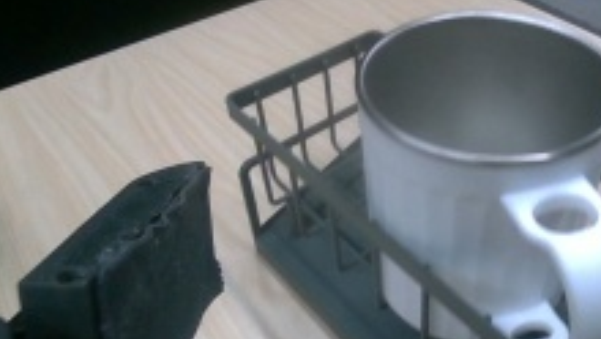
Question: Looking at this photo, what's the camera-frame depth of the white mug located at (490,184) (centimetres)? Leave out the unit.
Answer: 16.0

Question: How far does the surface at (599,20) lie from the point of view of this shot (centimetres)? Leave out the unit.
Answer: 170.4

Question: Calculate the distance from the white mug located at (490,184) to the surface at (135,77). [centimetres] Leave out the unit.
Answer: 38.3

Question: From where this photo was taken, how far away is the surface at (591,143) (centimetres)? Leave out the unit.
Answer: 15.6

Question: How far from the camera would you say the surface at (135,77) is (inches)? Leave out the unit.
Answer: 19.2

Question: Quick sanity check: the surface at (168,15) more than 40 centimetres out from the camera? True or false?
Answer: True

